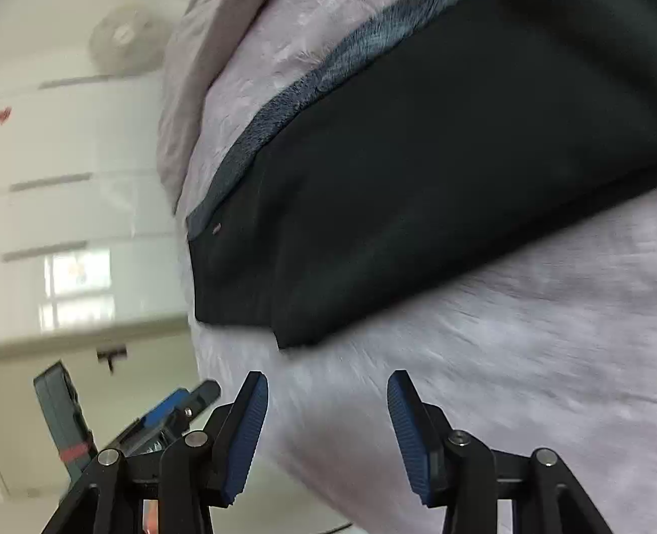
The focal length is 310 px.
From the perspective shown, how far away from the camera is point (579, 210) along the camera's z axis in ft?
0.329

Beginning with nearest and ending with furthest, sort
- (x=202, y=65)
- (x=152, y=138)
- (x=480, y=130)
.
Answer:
(x=480, y=130), (x=202, y=65), (x=152, y=138)

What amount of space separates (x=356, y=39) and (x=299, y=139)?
98 mm

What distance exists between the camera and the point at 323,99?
221mm

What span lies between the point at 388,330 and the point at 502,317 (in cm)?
8.0

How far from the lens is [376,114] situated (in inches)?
7.07

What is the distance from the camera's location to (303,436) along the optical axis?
287 mm

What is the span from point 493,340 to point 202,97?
537 millimetres

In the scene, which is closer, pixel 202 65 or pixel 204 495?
pixel 204 495

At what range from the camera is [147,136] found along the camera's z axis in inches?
54.27

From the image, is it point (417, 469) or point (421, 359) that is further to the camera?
point (421, 359)

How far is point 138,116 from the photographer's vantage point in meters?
1.344

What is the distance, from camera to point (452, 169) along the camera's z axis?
0.451 feet

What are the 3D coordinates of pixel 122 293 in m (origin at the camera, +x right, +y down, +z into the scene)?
(-0.996, 0.108, 1.258)

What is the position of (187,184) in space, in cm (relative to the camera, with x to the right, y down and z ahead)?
(-30.1, -18.3, 60.4)

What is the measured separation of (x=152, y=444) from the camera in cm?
20.7

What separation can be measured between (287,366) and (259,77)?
0.340 m
